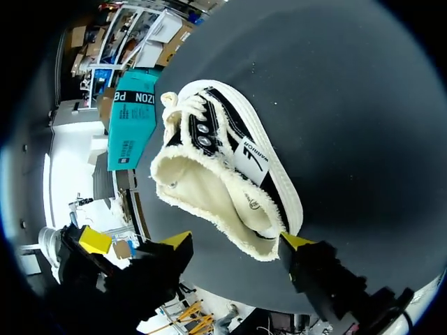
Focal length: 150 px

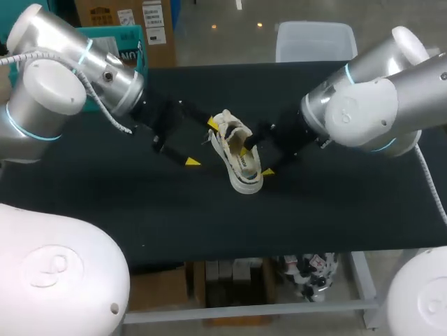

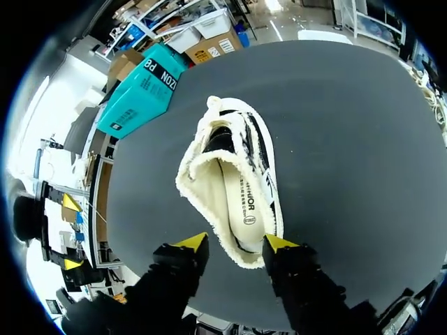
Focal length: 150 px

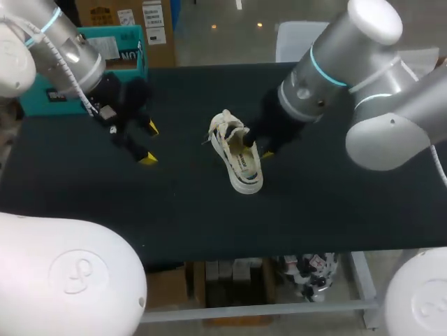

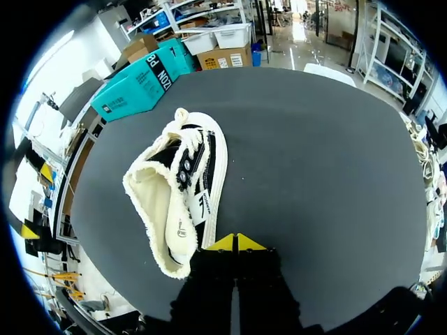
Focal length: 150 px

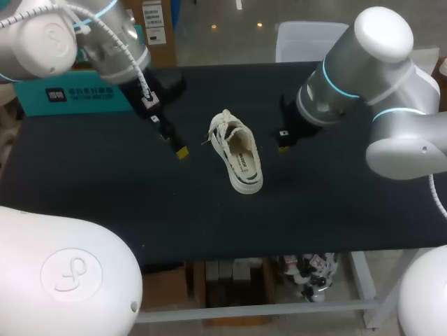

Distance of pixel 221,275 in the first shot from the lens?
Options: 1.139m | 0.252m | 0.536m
0.252m
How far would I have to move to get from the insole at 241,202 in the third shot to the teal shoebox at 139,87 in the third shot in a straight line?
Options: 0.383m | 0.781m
0.383m
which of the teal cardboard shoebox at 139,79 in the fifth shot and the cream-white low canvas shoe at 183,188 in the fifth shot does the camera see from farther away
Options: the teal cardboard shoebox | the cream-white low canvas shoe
the teal cardboard shoebox
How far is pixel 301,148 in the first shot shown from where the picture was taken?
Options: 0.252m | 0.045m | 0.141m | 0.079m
0.141m
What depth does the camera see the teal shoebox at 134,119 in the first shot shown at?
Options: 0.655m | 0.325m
0.325m
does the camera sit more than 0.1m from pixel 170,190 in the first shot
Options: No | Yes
Yes
